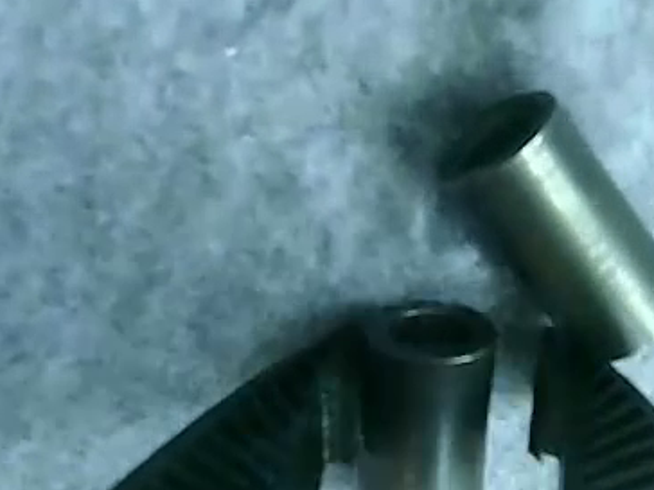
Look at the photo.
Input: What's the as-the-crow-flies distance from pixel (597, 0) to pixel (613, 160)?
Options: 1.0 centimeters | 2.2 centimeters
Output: 2.2 centimeters
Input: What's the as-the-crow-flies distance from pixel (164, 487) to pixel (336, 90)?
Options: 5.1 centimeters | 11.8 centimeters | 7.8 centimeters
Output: 5.1 centimeters
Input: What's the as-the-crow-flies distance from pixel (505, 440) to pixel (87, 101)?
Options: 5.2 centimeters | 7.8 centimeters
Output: 7.8 centimeters
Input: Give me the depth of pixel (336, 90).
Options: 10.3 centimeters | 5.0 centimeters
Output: 10.3 centimeters
